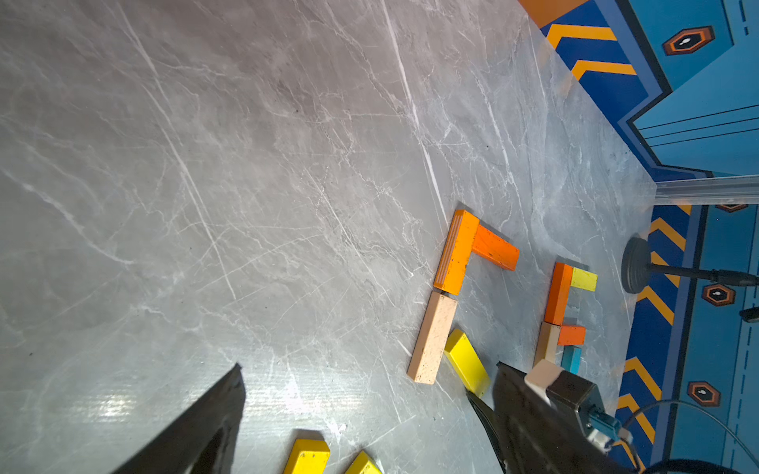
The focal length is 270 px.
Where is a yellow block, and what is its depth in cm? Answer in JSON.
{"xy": [309, 455], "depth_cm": 22.1}
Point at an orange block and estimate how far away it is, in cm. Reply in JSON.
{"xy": [562, 270], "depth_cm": 41.3}
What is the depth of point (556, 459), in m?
0.068
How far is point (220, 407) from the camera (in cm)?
7.5
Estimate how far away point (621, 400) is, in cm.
62.4
